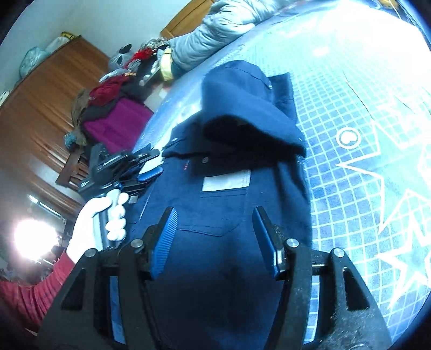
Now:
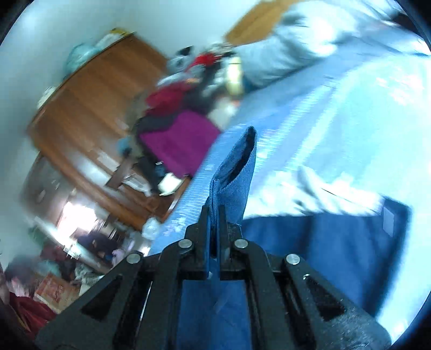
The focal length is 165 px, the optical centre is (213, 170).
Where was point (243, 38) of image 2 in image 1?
[176, 33]
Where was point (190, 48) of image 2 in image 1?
[129, 47]
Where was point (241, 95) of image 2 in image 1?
[171, 80]
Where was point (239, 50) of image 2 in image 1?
[171, 42]
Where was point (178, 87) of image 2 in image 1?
[118, 79]
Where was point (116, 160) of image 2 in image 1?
[64, 156]
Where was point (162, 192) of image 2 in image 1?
hidden
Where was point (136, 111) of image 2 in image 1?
[81, 103]
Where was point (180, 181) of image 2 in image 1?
hidden
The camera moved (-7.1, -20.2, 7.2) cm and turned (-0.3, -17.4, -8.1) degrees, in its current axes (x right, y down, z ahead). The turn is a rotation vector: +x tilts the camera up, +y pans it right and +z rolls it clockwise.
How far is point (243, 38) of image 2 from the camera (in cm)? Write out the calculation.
Same point in image 1: (176, 33)
Lens distortion: too large to triangulate
Depth ≈ 117.2 cm
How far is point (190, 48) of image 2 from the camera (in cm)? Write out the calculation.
Same point in image 1: (129, 47)
Lens distortion: too large to triangulate
Depth ≈ 148.7 cm
